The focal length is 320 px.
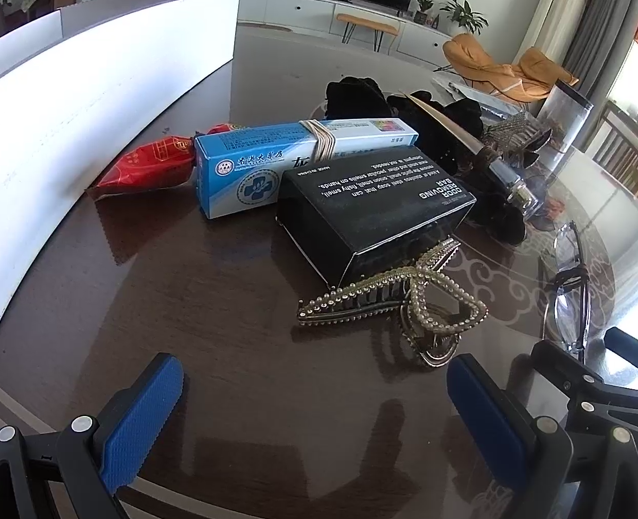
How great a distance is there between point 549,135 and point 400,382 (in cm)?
24.2

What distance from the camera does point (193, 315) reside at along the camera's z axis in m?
0.13

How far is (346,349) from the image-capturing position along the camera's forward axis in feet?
0.45

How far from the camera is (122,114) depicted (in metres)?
0.17

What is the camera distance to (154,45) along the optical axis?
165mm

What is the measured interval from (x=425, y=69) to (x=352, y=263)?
0.54 metres

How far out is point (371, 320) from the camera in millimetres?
150

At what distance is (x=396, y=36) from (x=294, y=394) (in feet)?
8.96

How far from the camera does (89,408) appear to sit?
0.312ft

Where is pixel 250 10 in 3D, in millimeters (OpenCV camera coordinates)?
(-598, -2241, 2148)

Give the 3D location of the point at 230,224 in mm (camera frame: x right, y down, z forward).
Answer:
(-49, -19, 169)

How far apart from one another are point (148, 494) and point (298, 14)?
301.4cm

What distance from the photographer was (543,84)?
153.3cm

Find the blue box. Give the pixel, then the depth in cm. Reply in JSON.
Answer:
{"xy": [269, 166], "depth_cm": 15.0}

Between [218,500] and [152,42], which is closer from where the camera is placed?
[218,500]

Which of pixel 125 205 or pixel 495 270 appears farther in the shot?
pixel 495 270

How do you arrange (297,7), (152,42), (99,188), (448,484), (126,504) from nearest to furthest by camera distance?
(126,504)
(448,484)
(99,188)
(152,42)
(297,7)

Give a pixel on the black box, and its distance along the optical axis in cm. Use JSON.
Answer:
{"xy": [377, 202], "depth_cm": 14.4}

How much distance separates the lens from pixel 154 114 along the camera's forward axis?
206mm
